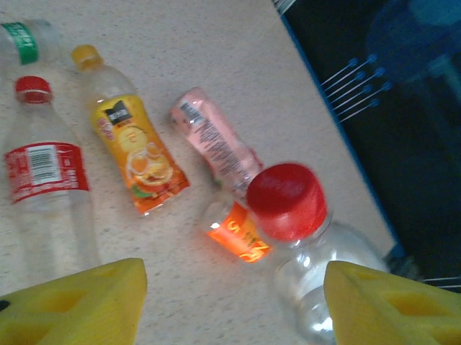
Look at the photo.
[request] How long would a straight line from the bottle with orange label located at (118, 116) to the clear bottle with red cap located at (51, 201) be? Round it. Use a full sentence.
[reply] The distance separating the bottle with orange label located at (118, 116) and the clear bottle with red cap located at (51, 201) is roughly 11 cm.
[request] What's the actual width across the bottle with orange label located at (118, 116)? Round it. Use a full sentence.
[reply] The bottle with orange label located at (118, 116) measures 6 cm across.
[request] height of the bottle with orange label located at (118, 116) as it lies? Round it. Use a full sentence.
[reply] In this pose, the height of the bottle with orange label located at (118, 116) is 6 cm.
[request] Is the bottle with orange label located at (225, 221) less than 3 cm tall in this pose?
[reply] No.
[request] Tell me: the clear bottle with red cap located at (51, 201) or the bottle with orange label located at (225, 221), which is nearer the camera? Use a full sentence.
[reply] The nearer to the camera, of the clear bottle with red cap located at (51, 201) and the bottle with orange label located at (225, 221), is the clear bottle with red cap.
